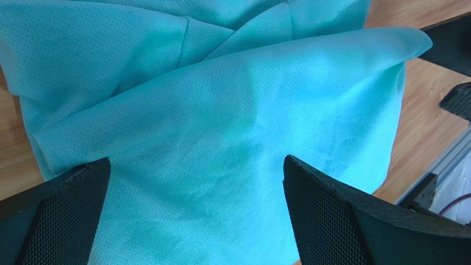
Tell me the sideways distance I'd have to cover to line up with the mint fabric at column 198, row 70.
right 0.001 m

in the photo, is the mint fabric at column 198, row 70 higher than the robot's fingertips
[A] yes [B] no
A

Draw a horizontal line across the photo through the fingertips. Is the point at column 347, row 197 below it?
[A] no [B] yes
B

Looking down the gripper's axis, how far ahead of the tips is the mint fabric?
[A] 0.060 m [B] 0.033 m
B

